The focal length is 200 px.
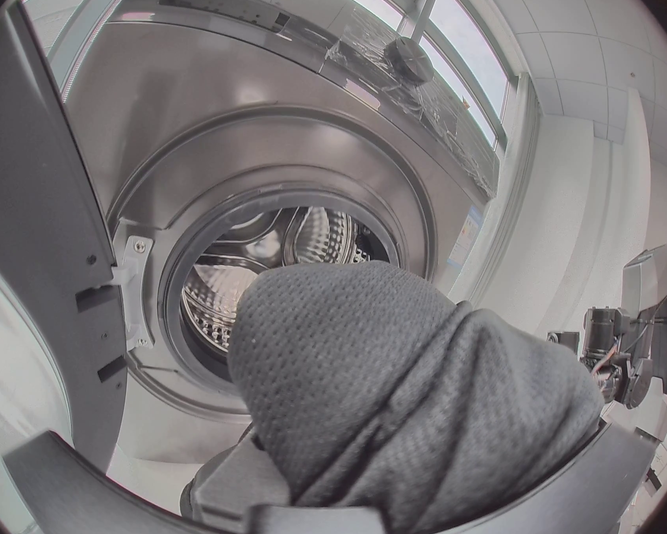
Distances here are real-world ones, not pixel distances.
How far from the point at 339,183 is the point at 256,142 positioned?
89mm

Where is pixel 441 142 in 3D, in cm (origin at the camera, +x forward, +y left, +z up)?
(21.7, -13.8, 15.7)

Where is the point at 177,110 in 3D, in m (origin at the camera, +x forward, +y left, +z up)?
(0.106, 0.117, 0.120)

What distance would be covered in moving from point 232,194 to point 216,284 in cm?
37.6

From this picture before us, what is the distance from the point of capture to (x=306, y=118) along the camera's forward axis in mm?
156

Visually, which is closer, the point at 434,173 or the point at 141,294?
the point at 141,294

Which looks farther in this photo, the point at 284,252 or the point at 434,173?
the point at 284,252

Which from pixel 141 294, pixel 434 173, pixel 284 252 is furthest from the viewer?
pixel 284 252

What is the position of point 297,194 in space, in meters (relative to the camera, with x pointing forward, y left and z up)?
(0.179, 0.033, 0.066)

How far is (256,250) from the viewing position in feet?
1.528

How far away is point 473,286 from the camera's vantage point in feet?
5.428

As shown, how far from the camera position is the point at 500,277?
1839 mm

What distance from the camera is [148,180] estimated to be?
12.0cm

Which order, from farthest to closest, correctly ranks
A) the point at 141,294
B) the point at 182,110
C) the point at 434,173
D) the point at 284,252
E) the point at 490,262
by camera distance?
the point at 490,262, the point at 284,252, the point at 434,173, the point at 141,294, the point at 182,110

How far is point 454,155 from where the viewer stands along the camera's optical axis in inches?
9.27

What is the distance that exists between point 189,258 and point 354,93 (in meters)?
0.214

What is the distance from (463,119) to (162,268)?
1.346 feet

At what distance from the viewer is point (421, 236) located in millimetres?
283

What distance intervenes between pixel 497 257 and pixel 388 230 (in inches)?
84.38

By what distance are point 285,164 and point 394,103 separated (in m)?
0.131

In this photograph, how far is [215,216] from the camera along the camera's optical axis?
0.155 m

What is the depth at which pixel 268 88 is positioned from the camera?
128 mm

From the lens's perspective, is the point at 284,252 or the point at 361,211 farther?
the point at 284,252
